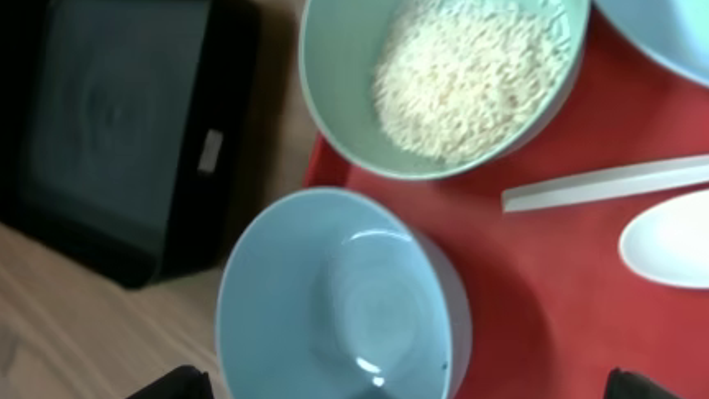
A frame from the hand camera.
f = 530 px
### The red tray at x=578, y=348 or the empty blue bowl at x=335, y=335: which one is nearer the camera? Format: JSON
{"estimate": "red tray"}

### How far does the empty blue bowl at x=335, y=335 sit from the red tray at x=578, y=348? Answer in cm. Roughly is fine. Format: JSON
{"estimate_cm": 12}

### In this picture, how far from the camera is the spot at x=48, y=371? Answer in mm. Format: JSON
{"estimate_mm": 428}

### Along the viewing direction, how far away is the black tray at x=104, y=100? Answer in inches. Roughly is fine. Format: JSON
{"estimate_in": 16}

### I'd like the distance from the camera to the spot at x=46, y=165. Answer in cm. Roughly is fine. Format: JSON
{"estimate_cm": 45}

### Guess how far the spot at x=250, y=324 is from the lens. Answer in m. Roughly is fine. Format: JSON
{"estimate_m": 0.26}

